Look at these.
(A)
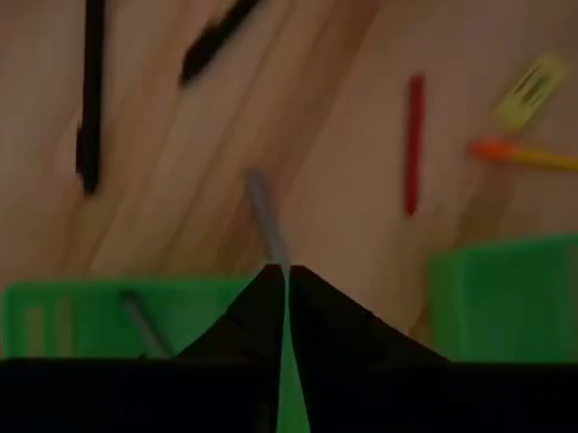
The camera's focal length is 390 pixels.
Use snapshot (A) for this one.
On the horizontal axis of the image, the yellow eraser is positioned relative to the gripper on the right.
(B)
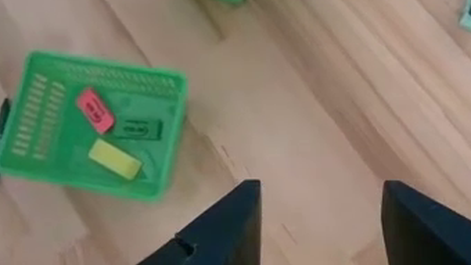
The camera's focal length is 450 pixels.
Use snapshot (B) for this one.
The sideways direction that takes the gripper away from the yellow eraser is right.
